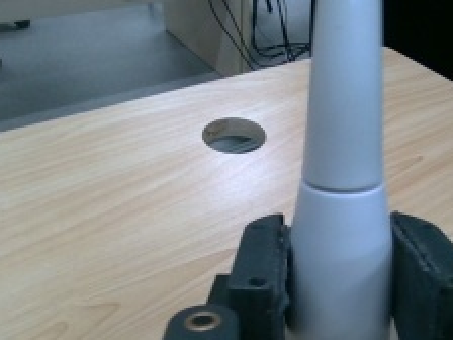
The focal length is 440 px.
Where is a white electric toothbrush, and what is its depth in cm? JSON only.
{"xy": [336, 338], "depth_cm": 9.4}
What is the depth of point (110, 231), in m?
0.261
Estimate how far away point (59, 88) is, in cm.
149.7
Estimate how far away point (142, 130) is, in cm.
33.6
